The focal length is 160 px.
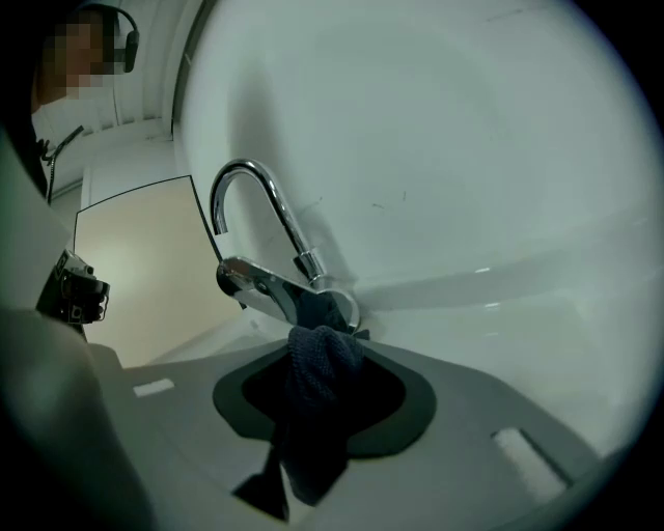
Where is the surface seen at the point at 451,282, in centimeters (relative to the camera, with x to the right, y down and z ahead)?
(12.6, 2.2, 13.6)

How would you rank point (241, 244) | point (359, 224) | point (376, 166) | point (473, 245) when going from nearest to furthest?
point (473, 245), point (376, 166), point (359, 224), point (241, 244)

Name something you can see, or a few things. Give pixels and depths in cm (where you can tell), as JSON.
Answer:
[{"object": "dark blue cloth", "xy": [316, 399]}, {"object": "lever handle", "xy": [259, 285]}, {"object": "chrome gooseneck faucet", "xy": [275, 195], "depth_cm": 17.4}]

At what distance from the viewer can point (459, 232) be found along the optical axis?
0.415ft

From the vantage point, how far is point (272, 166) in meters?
0.26

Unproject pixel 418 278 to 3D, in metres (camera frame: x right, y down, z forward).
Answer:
(0.101, 0.020, 0.162)

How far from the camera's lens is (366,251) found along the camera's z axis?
20.4 cm

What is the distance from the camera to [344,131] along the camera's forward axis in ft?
0.52

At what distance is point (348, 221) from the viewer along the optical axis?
0.21 meters

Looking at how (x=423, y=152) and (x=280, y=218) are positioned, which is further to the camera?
(x=280, y=218)

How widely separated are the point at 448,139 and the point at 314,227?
0.21 meters

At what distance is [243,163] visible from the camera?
16.6 cm

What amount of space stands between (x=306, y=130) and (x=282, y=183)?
0.10 meters

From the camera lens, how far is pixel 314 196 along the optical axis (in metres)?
0.23

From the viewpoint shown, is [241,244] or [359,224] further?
[241,244]

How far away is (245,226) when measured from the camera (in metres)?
0.43

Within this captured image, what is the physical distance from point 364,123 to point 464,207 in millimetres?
140

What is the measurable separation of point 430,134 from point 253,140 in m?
0.34
